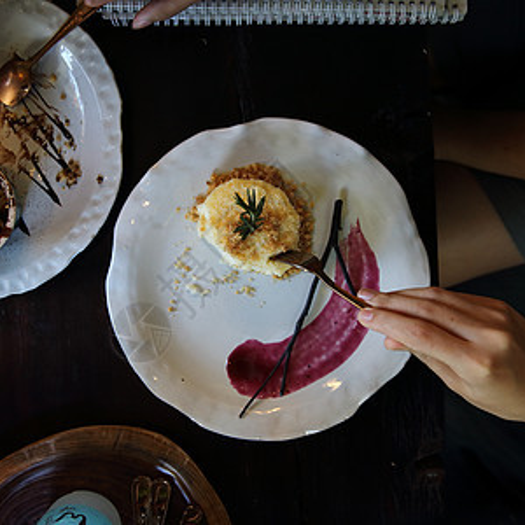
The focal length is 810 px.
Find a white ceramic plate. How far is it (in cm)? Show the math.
Location: (272, 305)
Edge pixels: (163, 399), (349, 140)
Apparent span = √((349 - 163)² + (399 - 140)²) = 319 px
Actual span ≈ 26.5 cm
Depth = focal length · actual span / apparent span = 810 · 26.5 / 319 = 67.3 cm
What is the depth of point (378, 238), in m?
0.671
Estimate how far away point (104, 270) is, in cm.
68.3
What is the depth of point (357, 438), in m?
0.686
